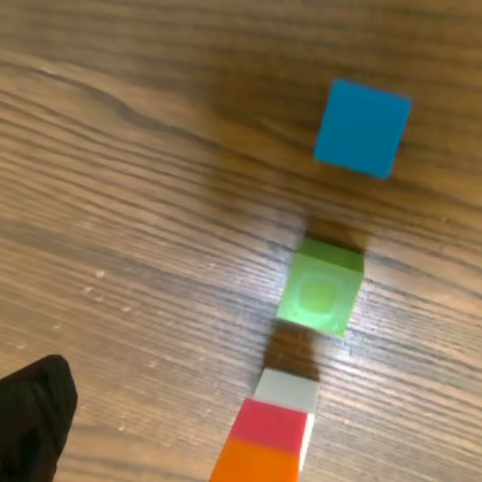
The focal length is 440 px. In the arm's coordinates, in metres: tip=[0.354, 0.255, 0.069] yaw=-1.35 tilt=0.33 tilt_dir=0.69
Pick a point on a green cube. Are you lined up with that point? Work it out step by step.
Green cube: at (320, 284)
Spot straight below the gripper: (310, 299)
Offset right in the picture: about 0.003 m
Offset up in the picture: about 0.006 m
Picture right, in the arm's axes = (cos(yaw), sin(yaw)) = (cos(-1.35), sin(-1.35)) = (0.219, -0.976)
Picture up, in the arm's axes = (-sin(yaw), cos(yaw)) = (0.976, 0.219)
Move = offset right * picture right + offset up * picture up = 0.003 * (0.219, -0.976) + 0.006 * (0.976, 0.219) = (0.007, -0.002) m
Goal = tip + move = (0.354, 0.255) + (0.007, -0.002) = (0.361, 0.253) m
Length of the move = sqrt(0.007^2 + (-0.002)^2) = 0.007 m
Lined up (within 0.02 m)? 0.007 < 0.02, so yes
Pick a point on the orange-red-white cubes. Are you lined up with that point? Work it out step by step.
Orange-red-white cubes: at (271, 426)
Spot straight below the gripper: (310, 299)
Offset right in the picture: about -0.011 m
Offset up in the picture: about -0.045 m
Picture right, in the arm's axes = (cos(yaw), sin(yaw)) = (cos(-1.35), sin(-1.35)) = (0.219, -0.976)
Picture up, in the arm's axes = (-sin(yaw), cos(yaw)) = (0.976, 0.219)
Move = offset right * picture right + offset up * picture up = -0.011 * (0.219, -0.976) + (-0.045) * (0.976, 0.219) = (-0.046, 0.001) m
Goal = tip + move = (0.354, 0.255) + (-0.046, 0.001) = (0.308, 0.256) m
Length of the move = sqrt((-0.046)^2 + 0.001^2) = 0.046 m
Lined up (within 0.02 m)? 0.046 >= 0.02, so no
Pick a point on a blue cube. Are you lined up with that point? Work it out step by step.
Blue cube: at (362, 127)
Spot straight below the gripper: (310, 299)
Offset right in the picture: about 0.015 m
Offset up in the picture: about 0.060 m
Picture right, in the arm's axes = (cos(yaw), sin(yaw)) = (cos(-1.35), sin(-1.35)) = (0.219, -0.976)
Picture up, in the arm's axes = (-sin(yaw), cos(yaw)) = (0.976, 0.219)
Move = offset right * picture right + offset up * picture up = 0.015 * (0.219, -0.976) + 0.060 * (0.976, 0.219) = (0.062, -0.001) m
Goal = tip + move = (0.354, 0.255) + (0.062, -0.001) = (0.416, 0.254) m
Length of the move = sqrt(0.062^2 + (-0.001)^2) = 0.062 m
Lined up (within 0.02 m)? 0.062 >= 0.02, so no
